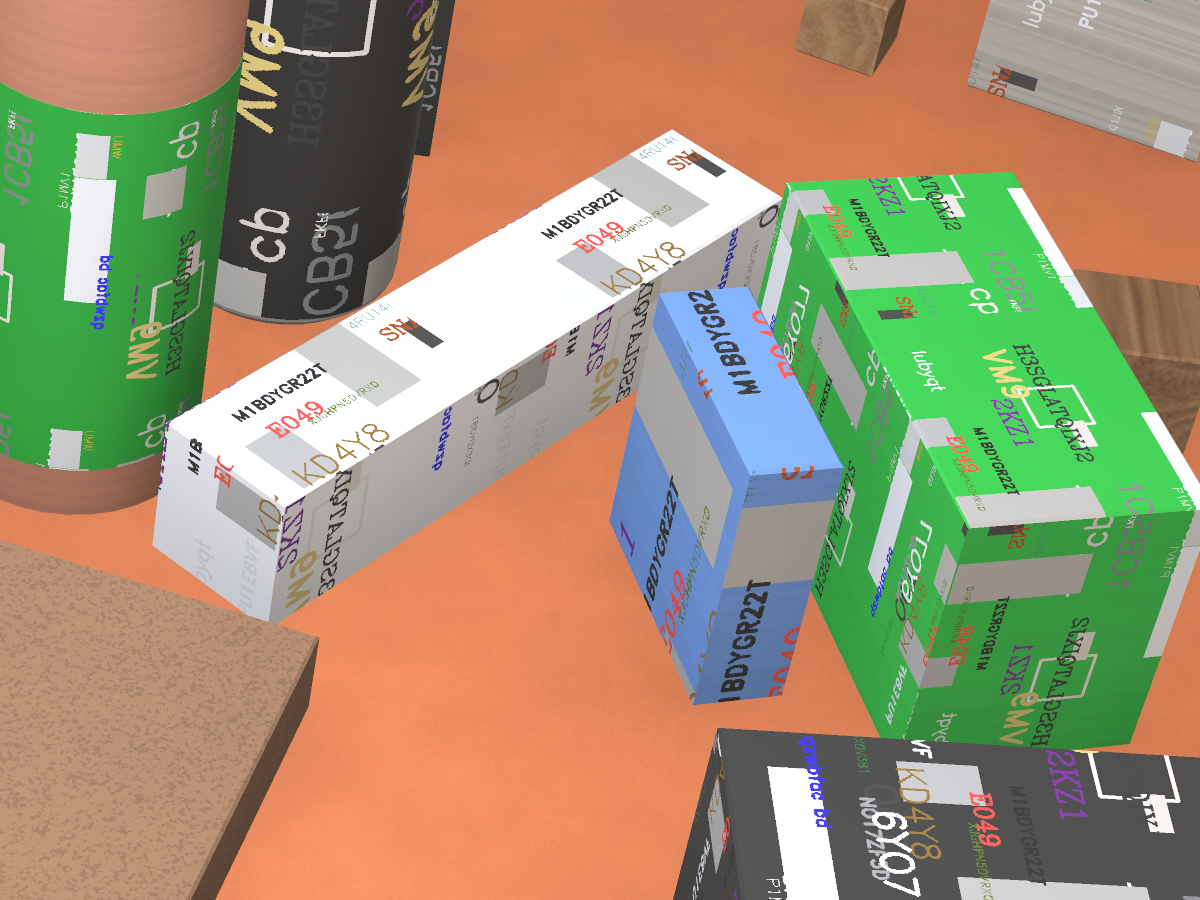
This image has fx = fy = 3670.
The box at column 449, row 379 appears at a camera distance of 36.4 inches.
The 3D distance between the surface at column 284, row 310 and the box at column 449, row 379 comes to 3.2 inches.
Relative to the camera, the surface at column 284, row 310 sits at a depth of 38.9 inches.
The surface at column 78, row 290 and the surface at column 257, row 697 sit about 4.3 inches from each other.
